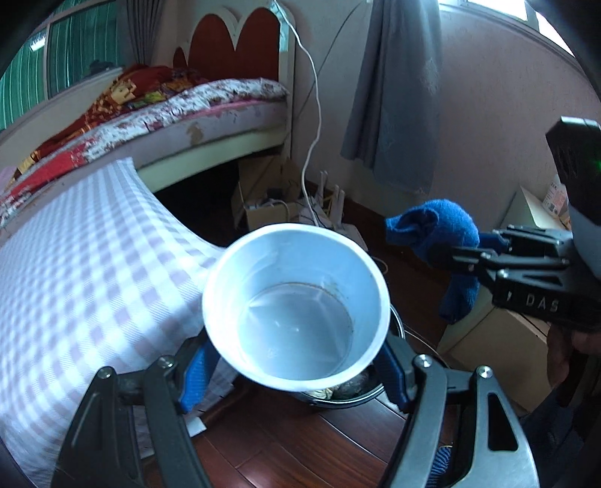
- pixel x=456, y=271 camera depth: 12.6 cm
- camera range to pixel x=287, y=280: 14.2 cm
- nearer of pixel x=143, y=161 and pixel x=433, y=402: Pixel x=433, y=402
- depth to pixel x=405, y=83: 39.8 cm
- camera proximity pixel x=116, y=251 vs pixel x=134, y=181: Pixel x=116, y=251
